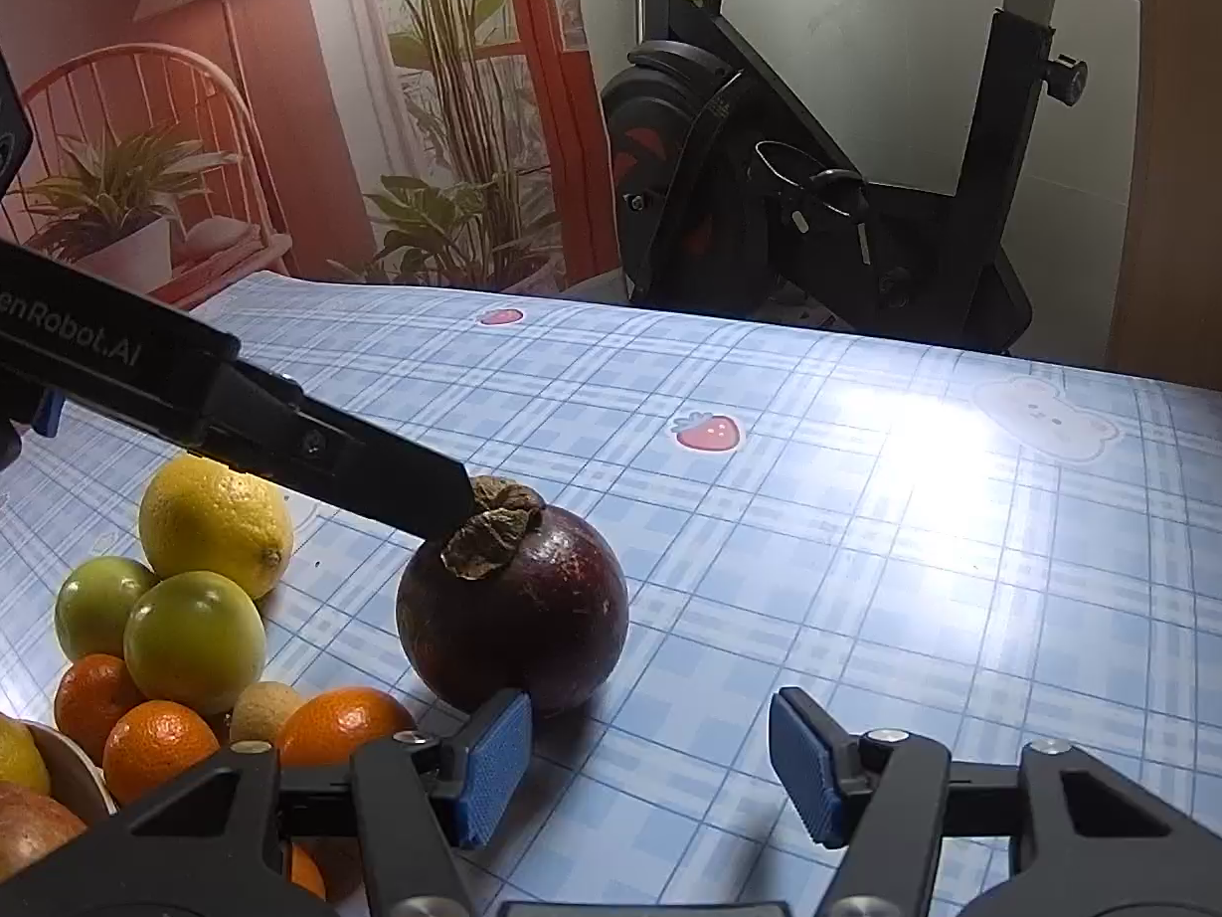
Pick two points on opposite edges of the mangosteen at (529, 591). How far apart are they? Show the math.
Real size ≈ 5.2 cm
Opposite edges: (444, 698), (585, 522)
Size in the image = sqrt((585 - 444)^2 + (698 - 522)^2) = 226 px
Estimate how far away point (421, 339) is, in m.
0.395
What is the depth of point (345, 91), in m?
0.779
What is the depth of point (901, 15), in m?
0.895
